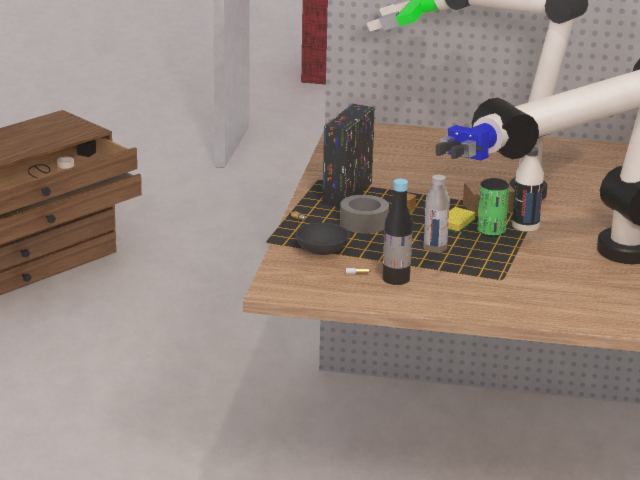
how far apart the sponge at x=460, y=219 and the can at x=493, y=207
Roughly 0.3 feet.

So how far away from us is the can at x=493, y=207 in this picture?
The depth is 11.9 feet.

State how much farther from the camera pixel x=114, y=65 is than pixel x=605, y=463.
That's about 9.3 feet.

